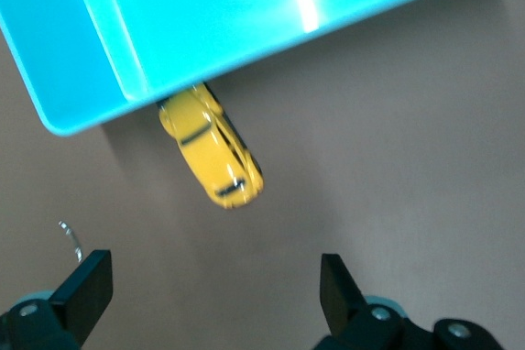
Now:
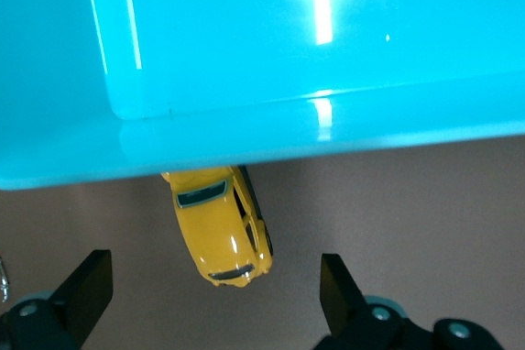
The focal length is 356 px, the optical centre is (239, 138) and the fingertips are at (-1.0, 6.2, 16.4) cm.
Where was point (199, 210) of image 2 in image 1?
[195, 145]
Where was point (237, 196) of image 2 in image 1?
[221, 130]
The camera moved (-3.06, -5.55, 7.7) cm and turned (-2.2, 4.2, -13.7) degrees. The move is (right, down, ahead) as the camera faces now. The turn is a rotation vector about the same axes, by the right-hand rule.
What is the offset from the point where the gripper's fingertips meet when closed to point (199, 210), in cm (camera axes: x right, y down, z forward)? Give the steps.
Match in image 1: (195, 145)
Lens distortion: small
Without the rotation = (195, 145) rotated by (2.2, -4.2, 13.7) degrees = (170, 118)
Shift in y = 118 - 210 = -92 px
Pixels from centre = 118 - 138 = -20 px
Depth = (focal length * move down - pixels from centre * move ahead) / shift = (356 * (-5.55) - (-20) * 7.7) / (-92) = (-1975.8 - (-154)) / (-92) = -1821.8 / (-92) = 19.8 cm
Right of the camera = (x - centre x) * depth / focal length = (199 - 239) * 19.8 / 356 = -2.2 cm
Down from the camera = (y - centre y) * depth / focal length = (210 - 138) * 19.8 / 356 = 4.0 cm
From the fingertips = (right, down, depth) - fingertips = (-2.2, 4.0, 19.8) - (-1.0, 6.2, 16.4) = (-1.2, -2.2, 3.4) cm
Would the fingertips close on that exact spot? no
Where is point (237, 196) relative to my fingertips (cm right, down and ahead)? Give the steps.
Match in image 1: (221, 130)
Lens distortion: small
Without the rotation = (221, 130) rotated by (2.2, -4.2, 13.7) degrees = (199, 109)
Shift in y = 109 - 196 = -87 px
Pixels from centre = 109 - 138 = -29 px
Depth = (focal length * move down - pixels from centre * move ahead) / shift = (356 * (-5.55) - (-29) * 7.7) / (-87) = (-1975.8 - (-223.3)) / (-87) = -1752.5 / (-87) = 20.1 cm
Right of the camera = (x - centre x) * depth / focal length = (237 - 239) * 20.1 / 356 = -0.1 cm
Down from the camera = (y - centre y) * depth / focal length = (196 - 138) * 20.1 / 356 = 3.3 cm
From the fingertips = (right, down, depth) - fingertips = (-0.1, 3.3, 20.1) - (-1.0, 6.2, 16.4) = (0.9, -2.9, 3.7) cm
Would the fingertips close on that exact spot? no
